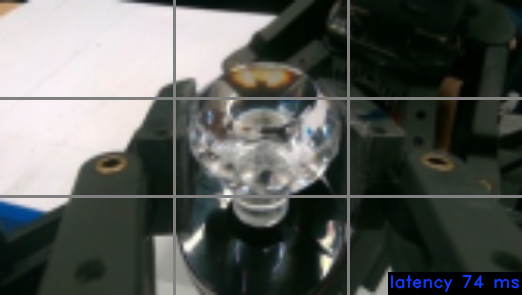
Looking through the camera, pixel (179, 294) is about 7 inches away.
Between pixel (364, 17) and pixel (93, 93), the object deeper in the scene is pixel (93, 93).
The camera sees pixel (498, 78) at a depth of 5 inches.
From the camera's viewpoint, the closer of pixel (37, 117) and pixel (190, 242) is pixel (190, 242).
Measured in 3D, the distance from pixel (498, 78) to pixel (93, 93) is 12 inches.
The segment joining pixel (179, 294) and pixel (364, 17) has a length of 6 inches.
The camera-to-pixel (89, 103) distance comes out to 12 inches.
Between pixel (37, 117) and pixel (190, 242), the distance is 10 inches.
